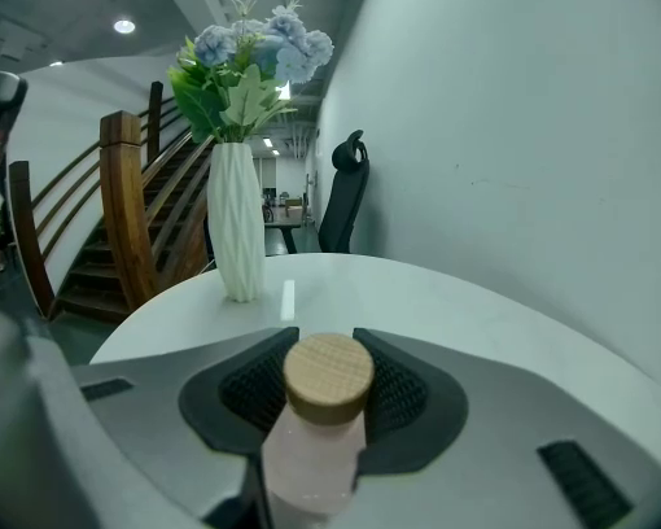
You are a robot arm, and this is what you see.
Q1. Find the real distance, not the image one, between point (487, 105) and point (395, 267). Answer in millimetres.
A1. Approximately 402 millimeters.

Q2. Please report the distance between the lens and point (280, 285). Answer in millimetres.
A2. Estimated at 316 millimeters.

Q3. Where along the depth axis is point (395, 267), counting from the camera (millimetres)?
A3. It's roughly 391 millimeters from the lens.

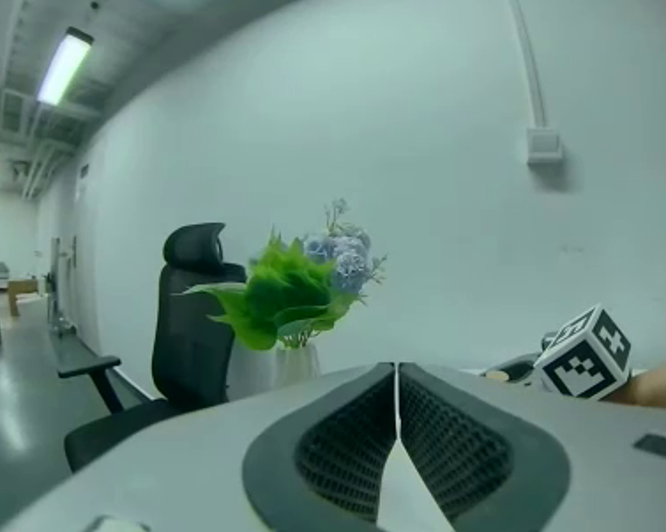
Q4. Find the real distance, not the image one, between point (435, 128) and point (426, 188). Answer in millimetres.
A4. Approximately 180 millimeters.

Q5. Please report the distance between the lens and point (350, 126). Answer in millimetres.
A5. Estimated at 778 millimeters.

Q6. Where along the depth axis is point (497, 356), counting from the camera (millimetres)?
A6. It's roughly 607 millimeters from the lens.

